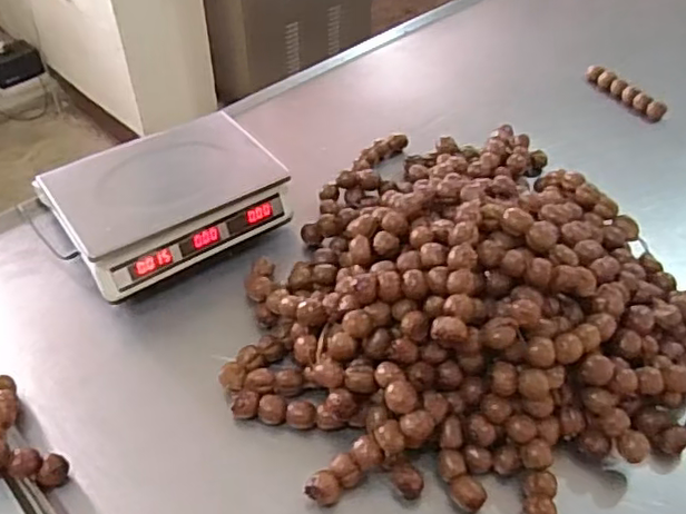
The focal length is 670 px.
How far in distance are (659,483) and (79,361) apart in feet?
2.481

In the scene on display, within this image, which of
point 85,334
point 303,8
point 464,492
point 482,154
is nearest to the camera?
point 464,492

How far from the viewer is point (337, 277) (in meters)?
0.936

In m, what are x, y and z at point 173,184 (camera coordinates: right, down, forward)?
(-0.263, -0.113, 1.034)

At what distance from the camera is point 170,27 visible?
2.295 metres

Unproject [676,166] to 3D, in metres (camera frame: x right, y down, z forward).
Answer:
(0.603, -0.165, 1.238)

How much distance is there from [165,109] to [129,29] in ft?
1.017

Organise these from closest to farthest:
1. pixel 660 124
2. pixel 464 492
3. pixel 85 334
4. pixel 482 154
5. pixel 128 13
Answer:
pixel 464 492 < pixel 85 334 < pixel 482 154 < pixel 660 124 < pixel 128 13

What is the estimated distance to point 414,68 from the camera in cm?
163.9

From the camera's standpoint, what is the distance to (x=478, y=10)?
185.1 cm

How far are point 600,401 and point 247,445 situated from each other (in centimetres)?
42.7

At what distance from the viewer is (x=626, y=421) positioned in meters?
0.788

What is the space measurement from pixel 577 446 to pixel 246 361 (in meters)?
0.425

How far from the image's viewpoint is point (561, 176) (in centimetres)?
110.6

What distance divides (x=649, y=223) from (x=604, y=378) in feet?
1.575

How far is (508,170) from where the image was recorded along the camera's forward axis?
1150 mm

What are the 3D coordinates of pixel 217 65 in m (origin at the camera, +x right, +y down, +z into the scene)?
(-0.485, -0.744, 2.582)

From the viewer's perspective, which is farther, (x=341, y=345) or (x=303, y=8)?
(x=303, y=8)

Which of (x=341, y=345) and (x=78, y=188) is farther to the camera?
(x=78, y=188)

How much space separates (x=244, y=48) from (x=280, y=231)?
1576 millimetres

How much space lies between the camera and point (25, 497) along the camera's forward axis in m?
0.764

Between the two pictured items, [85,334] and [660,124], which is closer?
[85,334]

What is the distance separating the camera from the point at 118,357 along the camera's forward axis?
3.061 ft
